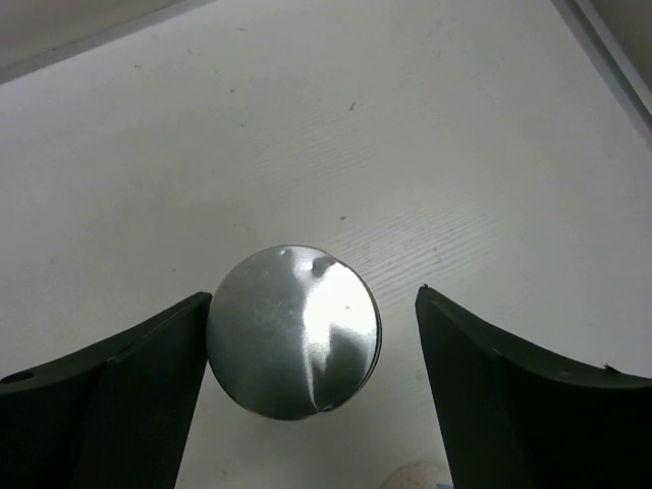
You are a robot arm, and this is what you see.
To line the gripper up with the shaker near (293, 331), it needs to move 0.6 centimeters to the left.
